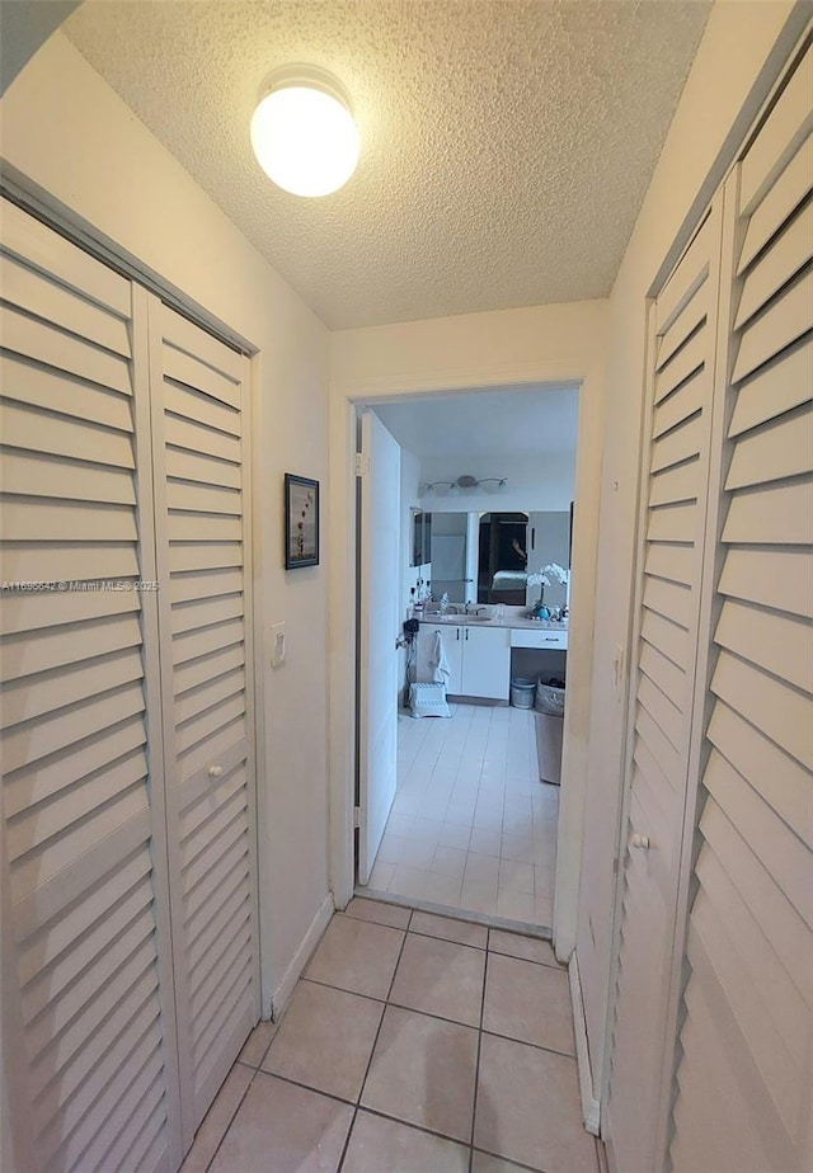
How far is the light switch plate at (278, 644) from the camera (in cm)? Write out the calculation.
Endpoints: (278, 624), (277, 668)
True span ~ 13.7 cm
Span in the image = sqrt((278 - 277)**2 + (668 - 624)**2) = 44 px
Focal length ~ 440 px
Depth = focal length * true span / span in the image = 440 * 13.7 / 44 = 137.0 cm
